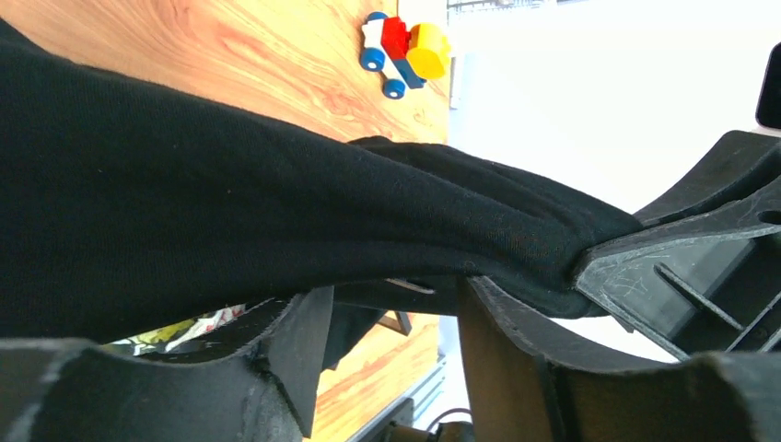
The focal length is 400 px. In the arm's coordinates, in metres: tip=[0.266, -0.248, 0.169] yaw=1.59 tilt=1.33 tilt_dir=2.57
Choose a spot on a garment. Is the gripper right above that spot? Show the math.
Garment: pixel (230, 212)
Where the gripper would land: (394, 271)
Error right in the picture ≈ -0.053 m
Error up in the picture ≈ 0.019 m
Picture right, in the arm's axes = (cos(yaw), sin(yaw)) = (cos(1.59), sin(1.59)) = (-0.019, 1.000)
Picture up, in the arm's axes = (-sin(yaw), cos(yaw)) = (-1.000, -0.019)
Move = error right × picture right + error up × picture up = -0.053 × (-0.019, 1.000) + 0.019 × (-1.000, -0.019) = (-0.018, -0.053) m
Target = tip + move = (0.266, -0.248) + (-0.018, -0.053) = (0.248, -0.301) m
Distance to move = √((-0.018)² + (-0.053)²) = 0.056 m
Lined up (within 0.02 m)? 0.056 ≥ 0.02, so no
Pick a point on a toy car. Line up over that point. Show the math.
Toy car: pixel (402, 51)
Where the gripper would land: (394, 271)
Error right in the picture ≈ 0.263 m
Error up in the picture ≈ 0.226 m
Picture right, in the arm's axes = (cos(yaw), sin(yaw)) = (cos(1.59), sin(1.59)) = (-0.019, 1.000)
Picture up, in the arm's axes = (-sin(yaw), cos(yaw)) = (-1.000, -0.019)
Move = error right × picture right + error up × picture up = 0.263 × (-0.019, 1.000) + 0.226 × (-1.000, -0.019) = (-0.231, 0.259) m
Target = tip + move = (0.266, -0.248) + (-0.231, 0.259) = (0.035, 0.011) m
Distance to move = √((-0.231)² + 0.259²) = 0.347 m
Already lined up (within 0.02 m)? 0.347 ≥ 0.02, so no
